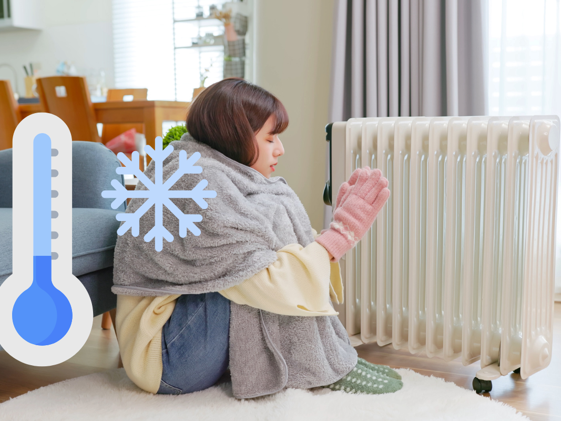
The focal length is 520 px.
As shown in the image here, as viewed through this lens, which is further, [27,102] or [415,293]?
[27,102]

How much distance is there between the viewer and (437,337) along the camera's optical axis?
1358 millimetres

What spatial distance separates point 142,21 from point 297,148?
1896 mm

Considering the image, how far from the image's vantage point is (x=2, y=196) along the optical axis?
64.9 inches

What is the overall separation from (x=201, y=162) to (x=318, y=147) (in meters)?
1.56

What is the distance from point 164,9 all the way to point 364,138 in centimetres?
276

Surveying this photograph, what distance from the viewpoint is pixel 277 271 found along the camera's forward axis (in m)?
0.99

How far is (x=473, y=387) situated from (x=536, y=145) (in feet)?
1.92

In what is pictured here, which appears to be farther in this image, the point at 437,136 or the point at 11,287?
the point at 437,136

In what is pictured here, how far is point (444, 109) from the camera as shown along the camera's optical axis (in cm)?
220

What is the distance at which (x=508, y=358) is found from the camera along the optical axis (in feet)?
4.06

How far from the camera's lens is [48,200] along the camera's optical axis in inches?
15.0

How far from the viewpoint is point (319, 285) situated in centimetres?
103

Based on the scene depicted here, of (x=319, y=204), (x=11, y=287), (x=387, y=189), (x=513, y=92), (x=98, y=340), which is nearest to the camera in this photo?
(x=11, y=287)

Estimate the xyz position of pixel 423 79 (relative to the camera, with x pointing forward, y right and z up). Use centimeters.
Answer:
(215, 59, 54)

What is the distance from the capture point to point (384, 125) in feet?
4.50

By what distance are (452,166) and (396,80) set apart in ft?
3.42

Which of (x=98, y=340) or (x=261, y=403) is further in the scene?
(x=98, y=340)

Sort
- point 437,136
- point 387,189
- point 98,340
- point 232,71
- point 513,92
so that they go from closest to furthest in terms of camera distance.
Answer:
point 387,189 < point 437,136 < point 98,340 < point 513,92 < point 232,71

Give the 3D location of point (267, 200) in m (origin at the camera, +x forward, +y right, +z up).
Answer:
(1.09, -0.03, 0.02)

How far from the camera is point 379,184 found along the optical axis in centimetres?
108

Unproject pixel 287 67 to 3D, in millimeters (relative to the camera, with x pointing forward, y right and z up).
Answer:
(2574, 34, 704)

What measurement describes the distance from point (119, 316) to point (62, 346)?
2.48 feet
